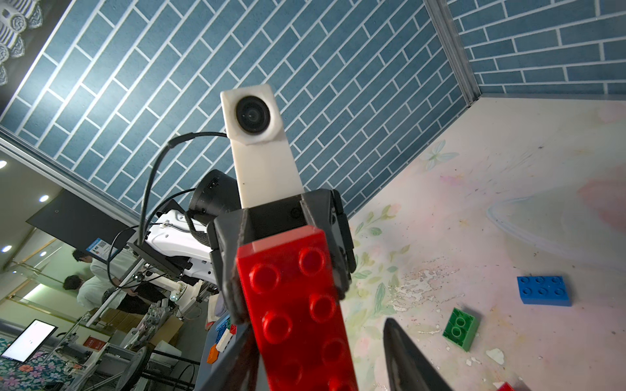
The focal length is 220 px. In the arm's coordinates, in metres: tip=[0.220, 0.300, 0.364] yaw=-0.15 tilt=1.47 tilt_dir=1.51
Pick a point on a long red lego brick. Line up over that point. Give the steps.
Long red lego brick: pixel (295, 305)
Spot straight below the gripper: below the picture
Offset right in the picture: about 0.012 m
Offset up in the picture: about -0.008 m (measured in the arm's xy plane; from this camera angle, the point appears above the landing spot)
Picture right, in the arm's axes = (cos(yaw), sin(yaw)) = (cos(-0.15), sin(-0.15)) = (0.989, -0.149)
Picture up, in the arm's axes = (-sin(yaw), cos(yaw)) = (0.149, 0.989)
Move = offset right * picture right + offset up * picture up = 0.012 * (0.989, -0.149) + (-0.008) * (0.149, 0.989) = (0.011, -0.010) m
Goal = tip + move = (0.220, 0.300) + (0.011, -0.010) = (0.231, 0.290) m
Distance to move = sqrt(0.011^2 + (-0.010)^2) = 0.015 m
Already lined up (within 0.02 m)? 0.015 < 0.02, so yes
